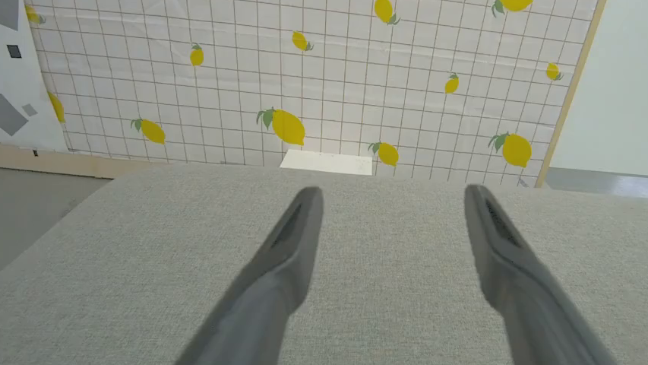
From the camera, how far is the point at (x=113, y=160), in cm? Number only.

106.0

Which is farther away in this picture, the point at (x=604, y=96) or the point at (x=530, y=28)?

point at (x=604, y=96)

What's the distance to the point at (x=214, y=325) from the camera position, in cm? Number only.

7.0

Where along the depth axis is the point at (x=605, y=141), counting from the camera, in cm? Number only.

102.7

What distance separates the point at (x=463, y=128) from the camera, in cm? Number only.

88.8

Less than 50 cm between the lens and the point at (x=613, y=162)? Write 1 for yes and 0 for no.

0

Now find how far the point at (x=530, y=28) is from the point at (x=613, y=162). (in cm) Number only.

61.9

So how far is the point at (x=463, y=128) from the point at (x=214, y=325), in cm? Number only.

91.1

